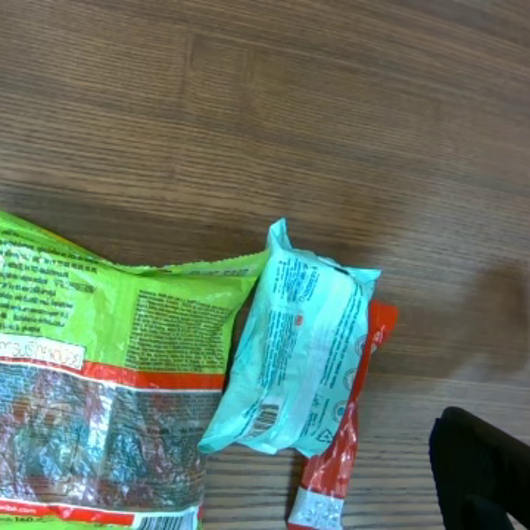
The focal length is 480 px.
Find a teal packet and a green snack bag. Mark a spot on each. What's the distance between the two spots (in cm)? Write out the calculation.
Teal packet: at (298, 358), depth: about 25.0 cm
Green snack bag: at (100, 346), depth: about 23.0 cm
Offset across the image: about 10.0 cm
Depth offset = 25.0 - 23.0 = 2.0 cm
Total distance = sqrt(offset across the image^2 + depth offset^2) = sqrt(10.0^2 + 2.0^2) = 10.2 cm
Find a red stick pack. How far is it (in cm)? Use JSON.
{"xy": [327, 476], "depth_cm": 28.3}
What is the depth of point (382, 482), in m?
0.311
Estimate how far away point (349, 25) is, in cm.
29.0
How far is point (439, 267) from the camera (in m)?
0.315
